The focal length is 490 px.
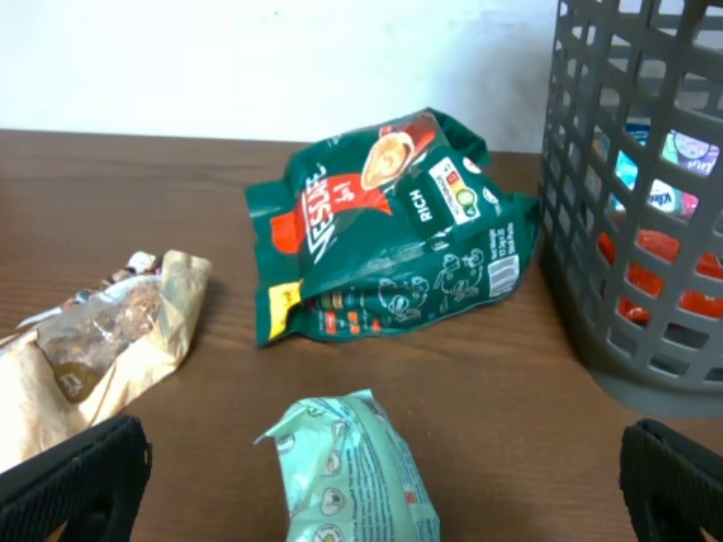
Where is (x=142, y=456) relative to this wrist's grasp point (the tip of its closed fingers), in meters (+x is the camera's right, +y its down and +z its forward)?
(-0.047, 0.003, 0.003)

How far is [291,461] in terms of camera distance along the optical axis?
0.226 m

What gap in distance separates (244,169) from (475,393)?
37.5 centimetres

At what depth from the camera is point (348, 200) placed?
14.06 inches

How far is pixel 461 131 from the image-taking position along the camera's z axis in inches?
15.15

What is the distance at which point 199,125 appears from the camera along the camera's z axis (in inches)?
24.51

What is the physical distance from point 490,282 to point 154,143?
46.9 centimetres

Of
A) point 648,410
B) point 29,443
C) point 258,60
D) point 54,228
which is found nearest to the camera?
point 29,443

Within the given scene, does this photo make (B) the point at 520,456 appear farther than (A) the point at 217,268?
No

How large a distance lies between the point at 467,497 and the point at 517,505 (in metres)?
0.025

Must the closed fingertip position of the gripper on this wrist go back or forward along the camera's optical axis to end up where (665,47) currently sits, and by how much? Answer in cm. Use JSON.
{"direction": "forward", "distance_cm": 9.1}

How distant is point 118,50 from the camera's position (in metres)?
0.577

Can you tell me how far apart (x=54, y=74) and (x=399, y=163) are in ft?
1.639

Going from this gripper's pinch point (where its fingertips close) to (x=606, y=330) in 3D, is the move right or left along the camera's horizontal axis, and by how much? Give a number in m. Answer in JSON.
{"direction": "right", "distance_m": 0.134}

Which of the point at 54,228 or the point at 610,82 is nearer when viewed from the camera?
the point at 610,82

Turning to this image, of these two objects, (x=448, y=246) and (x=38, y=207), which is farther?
(x=38, y=207)

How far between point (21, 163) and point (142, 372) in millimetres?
406

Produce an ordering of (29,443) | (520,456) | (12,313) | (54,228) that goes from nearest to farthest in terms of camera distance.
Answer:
(29,443) → (520,456) → (12,313) → (54,228)

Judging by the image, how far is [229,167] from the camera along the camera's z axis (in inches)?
21.95

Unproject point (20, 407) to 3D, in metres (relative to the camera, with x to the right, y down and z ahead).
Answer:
(-0.164, 0.066, 0.241)

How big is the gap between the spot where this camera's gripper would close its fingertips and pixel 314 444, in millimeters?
144

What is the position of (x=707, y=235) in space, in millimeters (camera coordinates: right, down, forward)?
(143, -15, 195)

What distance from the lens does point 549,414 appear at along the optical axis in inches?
11.36

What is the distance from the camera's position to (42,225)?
0.459 metres

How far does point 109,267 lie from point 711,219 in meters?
0.410

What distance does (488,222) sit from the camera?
0.307 m

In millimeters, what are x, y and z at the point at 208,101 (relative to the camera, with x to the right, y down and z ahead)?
(-186, -207, 603)
